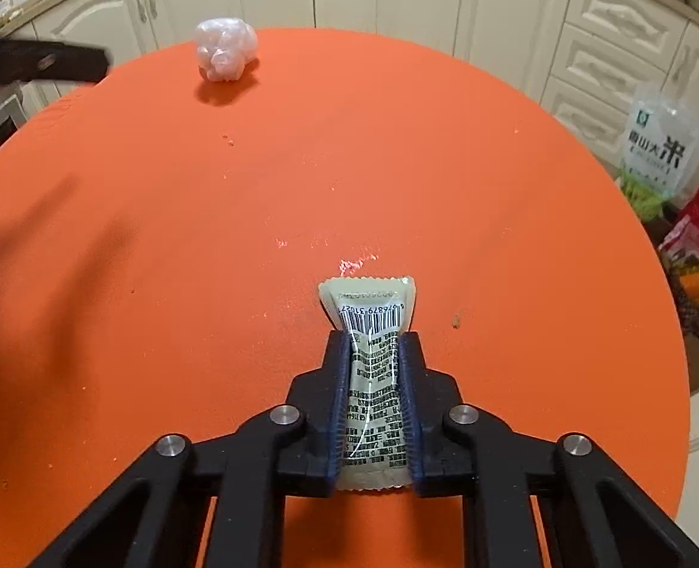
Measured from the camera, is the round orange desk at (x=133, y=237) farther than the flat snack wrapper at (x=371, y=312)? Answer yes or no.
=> Yes.
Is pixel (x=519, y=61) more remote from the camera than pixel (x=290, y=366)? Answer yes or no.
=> Yes.
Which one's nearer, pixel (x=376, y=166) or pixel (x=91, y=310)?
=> pixel (x=91, y=310)
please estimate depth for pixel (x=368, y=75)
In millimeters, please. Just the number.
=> 219
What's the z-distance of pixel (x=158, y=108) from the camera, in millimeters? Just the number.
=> 211
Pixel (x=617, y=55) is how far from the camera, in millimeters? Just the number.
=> 760
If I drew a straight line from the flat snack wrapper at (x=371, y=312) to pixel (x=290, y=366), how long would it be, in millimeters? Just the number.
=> 32
